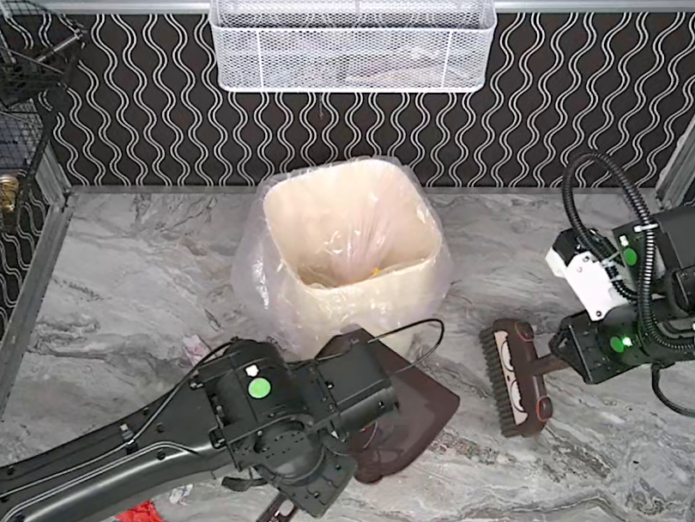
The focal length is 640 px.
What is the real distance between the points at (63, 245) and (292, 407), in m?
0.85
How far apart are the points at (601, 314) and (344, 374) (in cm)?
27.3
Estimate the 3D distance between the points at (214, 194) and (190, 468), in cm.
84.7
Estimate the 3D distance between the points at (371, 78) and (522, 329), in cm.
40.7
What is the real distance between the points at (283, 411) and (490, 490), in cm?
54.3
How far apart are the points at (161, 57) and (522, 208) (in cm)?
69.7
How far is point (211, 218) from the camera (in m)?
1.19
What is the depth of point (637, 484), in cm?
88.1
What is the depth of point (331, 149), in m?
1.20
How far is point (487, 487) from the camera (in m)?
0.88
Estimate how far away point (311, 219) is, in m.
0.93
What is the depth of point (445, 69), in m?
0.91
